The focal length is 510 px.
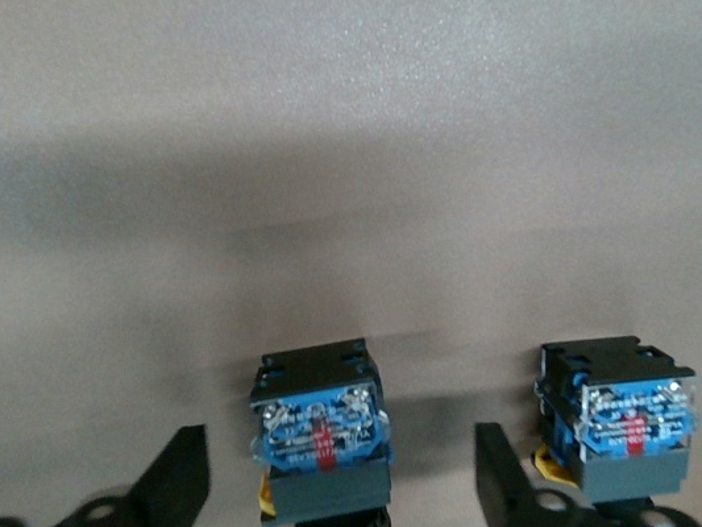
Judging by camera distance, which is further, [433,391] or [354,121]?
[433,391]

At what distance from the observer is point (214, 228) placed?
0.139 meters

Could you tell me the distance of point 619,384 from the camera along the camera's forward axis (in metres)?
0.133

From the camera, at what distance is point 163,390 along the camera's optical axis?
15.1cm

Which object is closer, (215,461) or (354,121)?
(354,121)

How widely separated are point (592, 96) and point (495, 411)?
9.8 centimetres

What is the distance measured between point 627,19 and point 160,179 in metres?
0.131

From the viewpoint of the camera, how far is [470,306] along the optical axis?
0.491 ft

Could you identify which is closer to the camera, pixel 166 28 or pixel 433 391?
pixel 166 28

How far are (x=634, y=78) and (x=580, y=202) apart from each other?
36 mm

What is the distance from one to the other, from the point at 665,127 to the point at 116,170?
151mm

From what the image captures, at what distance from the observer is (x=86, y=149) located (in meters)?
0.132

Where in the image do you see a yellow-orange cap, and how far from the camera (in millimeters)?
[552, 467], 152 millimeters

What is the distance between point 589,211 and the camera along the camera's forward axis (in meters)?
0.144

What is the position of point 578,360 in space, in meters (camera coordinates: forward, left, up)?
(0.148, -0.067, -0.029)

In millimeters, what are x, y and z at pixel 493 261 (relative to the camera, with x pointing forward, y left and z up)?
(146, -41, 1)

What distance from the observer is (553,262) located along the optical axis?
0.148 metres

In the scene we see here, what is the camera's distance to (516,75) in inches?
5.23
